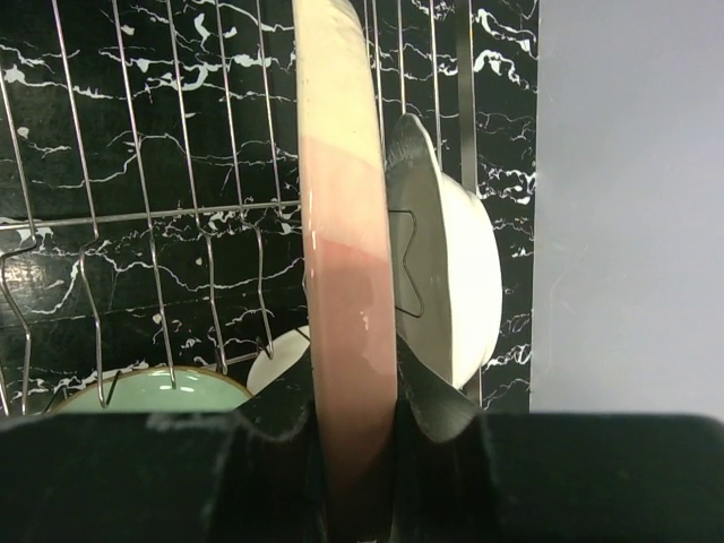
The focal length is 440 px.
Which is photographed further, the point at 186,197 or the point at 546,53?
the point at 546,53

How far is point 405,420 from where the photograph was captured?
0.075 m

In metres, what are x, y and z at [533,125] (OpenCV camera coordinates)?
(0.203, -0.184, 0.535)

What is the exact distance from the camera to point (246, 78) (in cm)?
32.7

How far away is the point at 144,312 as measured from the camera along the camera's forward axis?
30.5 centimetres

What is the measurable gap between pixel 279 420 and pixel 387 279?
0.030 metres

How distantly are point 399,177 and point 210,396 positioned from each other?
197 mm

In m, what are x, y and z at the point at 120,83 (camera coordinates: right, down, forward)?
(-0.158, -0.124, 0.281)

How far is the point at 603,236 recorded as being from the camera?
494 millimetres

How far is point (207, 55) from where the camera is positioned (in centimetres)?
31.0

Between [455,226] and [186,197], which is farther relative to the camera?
[186,197]

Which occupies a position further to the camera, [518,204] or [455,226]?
[518,204]

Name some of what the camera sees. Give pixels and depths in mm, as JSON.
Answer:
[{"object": "peach-pink plate", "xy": [345, 260], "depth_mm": 76}, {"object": "white plate", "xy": [470, 272], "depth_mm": 223}]

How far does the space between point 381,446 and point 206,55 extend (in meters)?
0.317

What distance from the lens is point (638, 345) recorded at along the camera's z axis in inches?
18.78

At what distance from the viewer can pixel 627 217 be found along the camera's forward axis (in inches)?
18.54

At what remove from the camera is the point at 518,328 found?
1.849 feet
